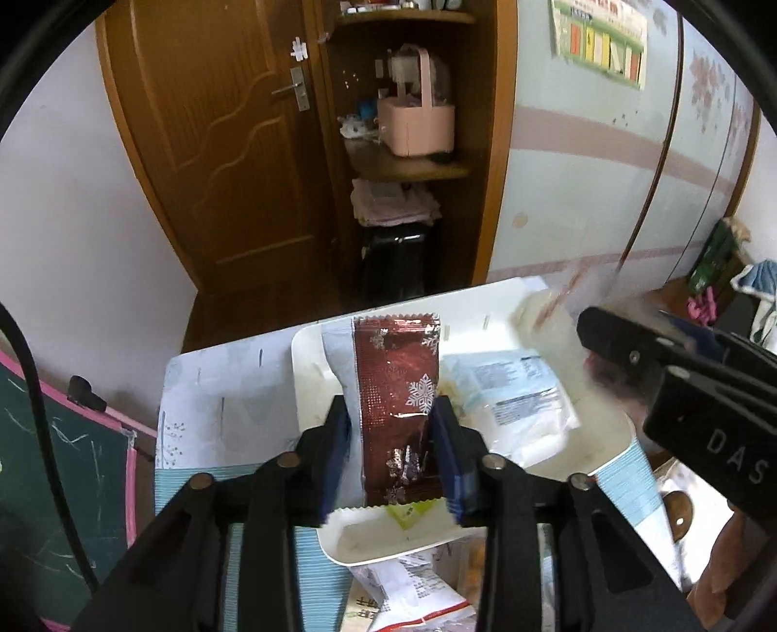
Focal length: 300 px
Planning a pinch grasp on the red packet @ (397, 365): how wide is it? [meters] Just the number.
0.026
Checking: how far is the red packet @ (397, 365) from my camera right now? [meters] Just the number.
0.118
